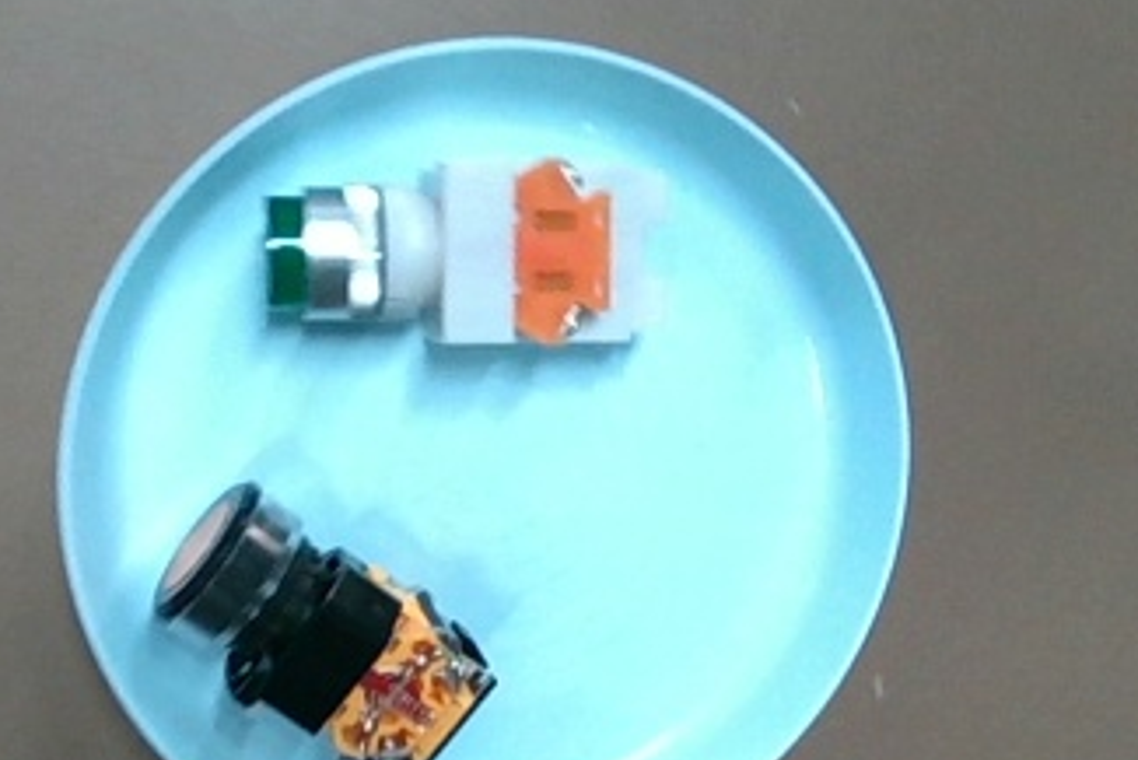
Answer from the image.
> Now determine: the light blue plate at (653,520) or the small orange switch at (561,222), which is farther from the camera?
the light blue plate
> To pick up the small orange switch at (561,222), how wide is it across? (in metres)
0.020 metres
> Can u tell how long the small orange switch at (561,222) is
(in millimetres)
35 millimetres
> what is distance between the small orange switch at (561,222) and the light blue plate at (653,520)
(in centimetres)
7.7 centimetres
